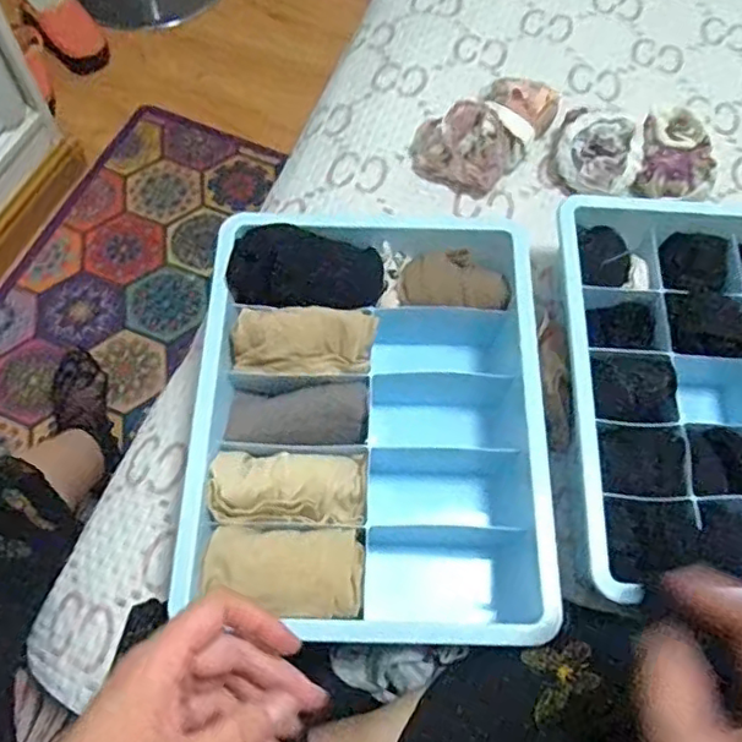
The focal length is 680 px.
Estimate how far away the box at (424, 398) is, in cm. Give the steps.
Endpoints: (365, 219), (365, 642)
True size ≈ 30.7 cm
Size in the image = 642 - 219 = 423 px
Depth = focal length · true size / size in the image = 680 · 30.7 / 423 = 49.4 cm
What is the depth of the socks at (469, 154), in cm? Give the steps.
Endpoints: (423, 178), (498, 104)
True size ≈ 9.5 cm
Size in the image = √((498 - 423)² + (178 - 104)²) = 105 px
Depth = focal length · true size / size in the image = 680 · 9.5 / 105 = 61.5 cm
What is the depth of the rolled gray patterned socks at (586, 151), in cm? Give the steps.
Endpoints: (546, 155), (642, 155)
True size ≈ 8.8 cm
Size in the image = 642 - 546 = 96 px
Depth = focal length · true size / size in the image = 680 · 8.8 / 96 = 62.3 cm
